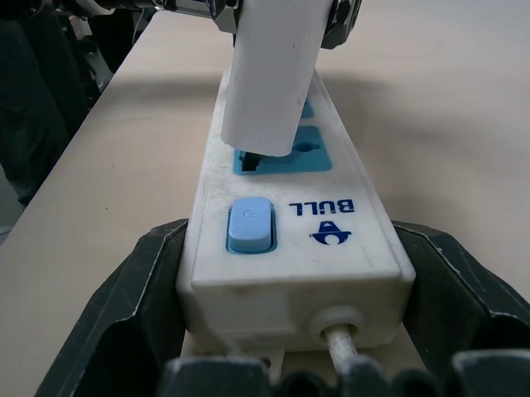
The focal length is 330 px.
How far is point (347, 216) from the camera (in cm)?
8.5
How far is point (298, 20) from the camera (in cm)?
7.6
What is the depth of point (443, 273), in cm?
6.7
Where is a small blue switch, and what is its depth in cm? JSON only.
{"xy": [251, 212], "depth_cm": 8.2}
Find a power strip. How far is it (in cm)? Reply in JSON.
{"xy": [337, 268], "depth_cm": 7.2}
